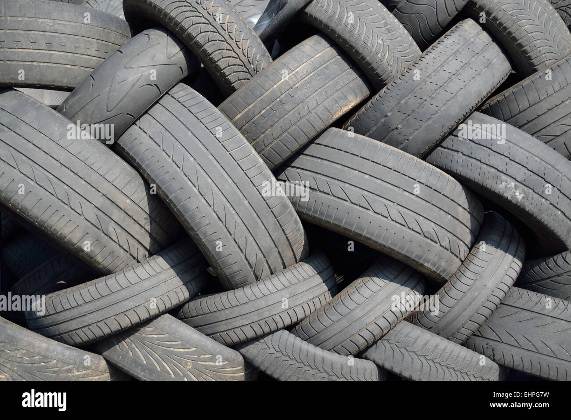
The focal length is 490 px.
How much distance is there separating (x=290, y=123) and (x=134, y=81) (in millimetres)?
419

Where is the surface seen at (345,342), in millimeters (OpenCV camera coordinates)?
(160, 351, 1304)

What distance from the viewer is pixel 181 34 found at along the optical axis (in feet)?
4.29

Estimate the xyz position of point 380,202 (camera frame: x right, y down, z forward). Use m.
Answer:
(0.25, -0.02, 1.30)

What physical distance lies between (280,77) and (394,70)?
1.08 feet

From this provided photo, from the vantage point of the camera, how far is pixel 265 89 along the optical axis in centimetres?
130

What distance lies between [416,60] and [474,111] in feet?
0.73

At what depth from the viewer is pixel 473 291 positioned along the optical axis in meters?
1.36

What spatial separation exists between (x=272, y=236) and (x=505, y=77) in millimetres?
823

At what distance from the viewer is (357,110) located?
1448 millimetres

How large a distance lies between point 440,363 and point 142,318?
791mm

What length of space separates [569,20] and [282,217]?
1.17 m

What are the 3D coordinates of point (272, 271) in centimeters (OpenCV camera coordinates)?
(-3, 17, 133)

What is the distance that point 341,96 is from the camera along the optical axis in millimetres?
1346

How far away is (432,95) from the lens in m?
1.33

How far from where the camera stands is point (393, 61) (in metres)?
1.38

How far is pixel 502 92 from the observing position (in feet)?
4.80

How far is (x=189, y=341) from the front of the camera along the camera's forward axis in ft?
4.20
